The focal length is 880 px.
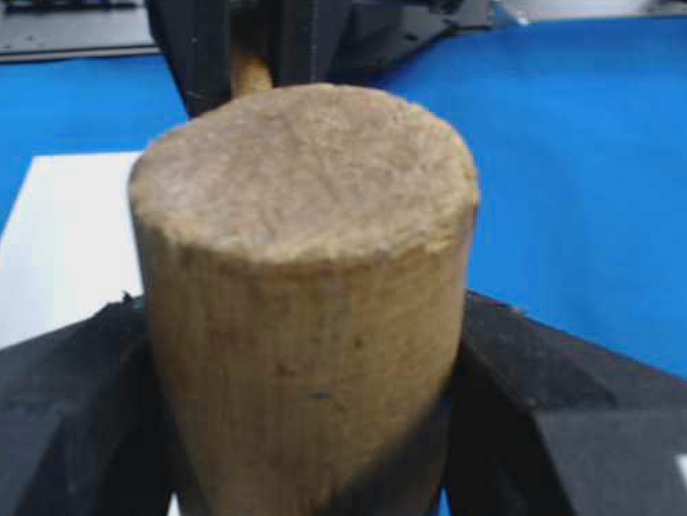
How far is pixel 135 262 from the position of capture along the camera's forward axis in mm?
495

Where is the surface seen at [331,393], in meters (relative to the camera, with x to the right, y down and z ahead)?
(-0.001, 0.015, 0.096)

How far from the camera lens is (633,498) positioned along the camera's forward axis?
0.082m

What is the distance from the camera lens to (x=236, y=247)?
0.289 feet

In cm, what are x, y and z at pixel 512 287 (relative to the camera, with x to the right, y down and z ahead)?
(9.1, 1.6, 47.8)

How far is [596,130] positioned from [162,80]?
306 millimetres

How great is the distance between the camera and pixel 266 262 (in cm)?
8.7

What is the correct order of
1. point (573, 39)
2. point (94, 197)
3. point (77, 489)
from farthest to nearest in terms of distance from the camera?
point (573, 39), point (94, 197), point (77, 489)

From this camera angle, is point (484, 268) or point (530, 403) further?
point (484, 268)

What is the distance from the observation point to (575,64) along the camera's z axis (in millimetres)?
640

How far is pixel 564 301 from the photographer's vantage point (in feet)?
1.543

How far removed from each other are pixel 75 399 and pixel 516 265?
1.361 feet

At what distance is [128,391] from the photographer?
111mm

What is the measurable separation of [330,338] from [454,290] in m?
0.017

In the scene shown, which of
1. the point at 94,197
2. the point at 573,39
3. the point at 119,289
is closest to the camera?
the point at 119,289

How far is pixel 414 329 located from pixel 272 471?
24 millimetres

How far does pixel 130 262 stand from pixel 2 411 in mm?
412

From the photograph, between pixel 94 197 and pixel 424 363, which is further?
pixel 94 197

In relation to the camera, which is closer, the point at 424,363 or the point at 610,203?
the point at 424,363

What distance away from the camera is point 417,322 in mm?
96

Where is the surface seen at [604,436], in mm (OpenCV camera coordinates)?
(27, 18, 90)

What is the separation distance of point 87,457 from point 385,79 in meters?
0.558

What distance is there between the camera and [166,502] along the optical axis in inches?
5.28
